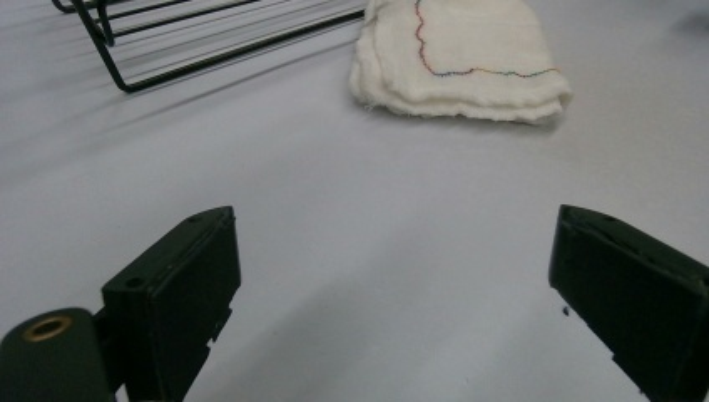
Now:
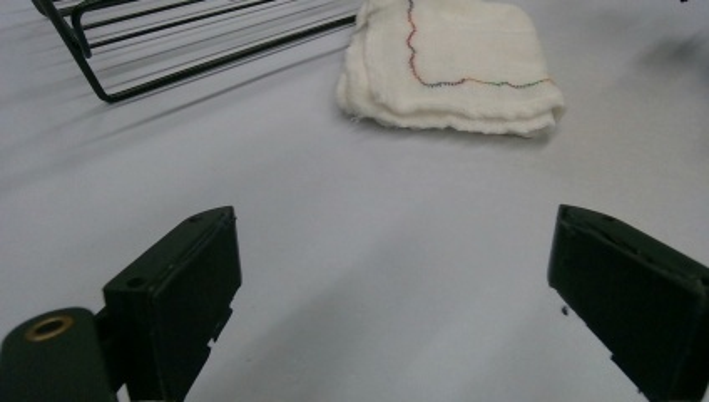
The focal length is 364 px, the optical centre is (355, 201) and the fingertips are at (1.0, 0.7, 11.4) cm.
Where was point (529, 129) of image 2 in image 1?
[537, 116]
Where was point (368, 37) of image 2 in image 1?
[378, 30]
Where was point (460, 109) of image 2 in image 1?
[470, 97]
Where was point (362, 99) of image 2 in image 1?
[375, 88]
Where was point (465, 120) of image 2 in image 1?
[475, 107]
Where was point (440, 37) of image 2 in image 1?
[448, 30]
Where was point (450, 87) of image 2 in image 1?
[459, 77]
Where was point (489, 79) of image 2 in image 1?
[496, 69]
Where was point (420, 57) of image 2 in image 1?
[429, 48]
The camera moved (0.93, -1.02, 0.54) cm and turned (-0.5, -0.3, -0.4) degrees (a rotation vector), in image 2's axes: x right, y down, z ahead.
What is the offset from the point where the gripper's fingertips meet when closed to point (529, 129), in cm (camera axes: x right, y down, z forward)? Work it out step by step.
Same point in image 1: (537, 116)
Lens distortion: small
With the camera's turn undone = (537, 116) rotated by (0.5, 0.3, 0.4) degrees = (540, 114)
Parallax in y = 114 − 129 = -15 px
Pixels from centre = 114 − 201 = -87 px
Depth = (focal length × move down − pixels from centre × move ahead) / parallax = (364 × (-1.02) − (-87) × 0.54) / (-15) = (-371.28 − (-46.98)) / (-15) = -324.3 / (-15) = 21.6 cm
Right of the camera = (x − centre x) × depth / focal length = (529 − 355) × 21.6 / 364 = 10.3 cm
Down from the camera = (y − centre y) × depth / focal length = (129 − 201) × 21.6 / 364 = -4.3 cm
From the fingertips = (right, down, depth) − fingertips = (10.3, -4.3, 21.6) − (1.0, 0.7, 11.4) = (9.3, -5.0, 10.2) cm
Between the fingers? no
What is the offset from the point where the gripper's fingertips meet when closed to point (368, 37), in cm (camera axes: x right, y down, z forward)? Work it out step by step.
Same point in image 1: (378, 30)
Lens distortion: small
With the camera's turn undone = (378, 30) rotated by (0.5, 0.3, 0.4) degrees = (381, 26)
Parallax in x = 381 − 368 = 13 px
Pixels from centre = 381 − 355 = 26 px
Depth = (focal length × move right − pixels from centre × move ahead) / parallax = (364 × 0.93 − 26 × 0.54) / 13 = (338.52 − 14.04) / 13 = 324.48 / 13 = 25.0 cm
Right of the camera = (x − centre x) × depth / focal length = (368 − 355) × 25.0 / 364 = 0.9 cm
Down from the camera = (y − centre y) × depth / focal length = (37 − 201) × 25.0 / 364 = -11.3 cm
From the fingertips = (right, down, depth) − fingertips = (0.9, -11.3, 25.0) − (1.0, 0.7, 11.4) = (-0.1, -12.0, 13.6) cm
Between the fingers? no
